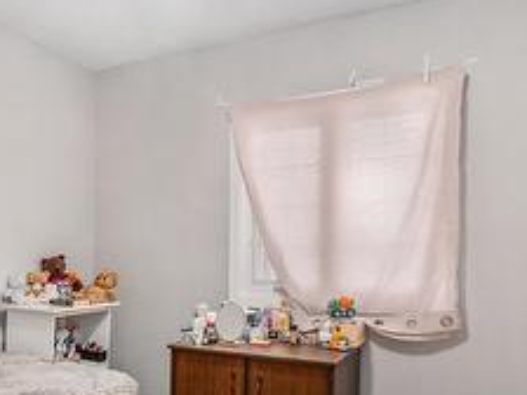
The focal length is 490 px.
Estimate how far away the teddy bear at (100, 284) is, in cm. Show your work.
Opposite edges: (82, 293), (117, 293)
True size: about 24.8 cm
Size in the image = 117 - 82 = 35 px
Distance from the camera = focal length * true size / size in the image = 490 * 24.8 / 35 = 347.2 cm
